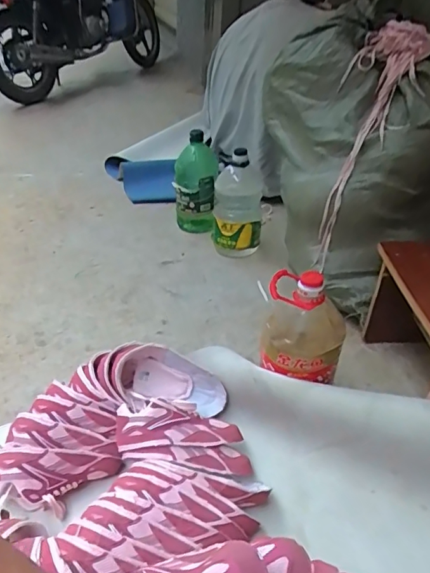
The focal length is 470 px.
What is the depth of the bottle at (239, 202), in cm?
155.6
